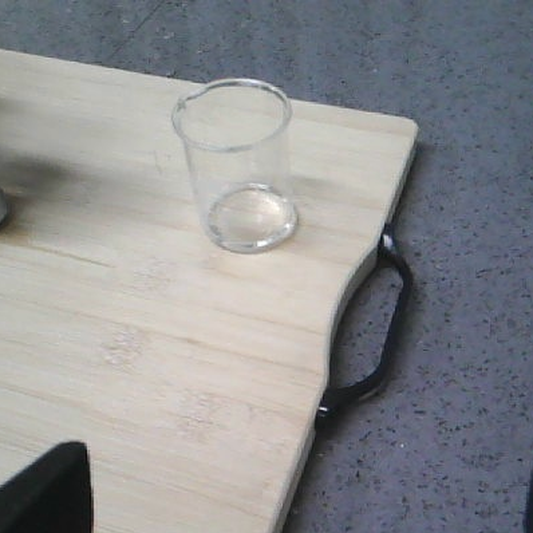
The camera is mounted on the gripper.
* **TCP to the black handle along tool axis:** 0.126 meters.
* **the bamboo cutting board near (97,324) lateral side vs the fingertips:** Left.
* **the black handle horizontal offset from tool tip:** Right: 0.008 meters.
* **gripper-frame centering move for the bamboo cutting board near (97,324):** Left: 0.091 meters / down: 0.032 meters.
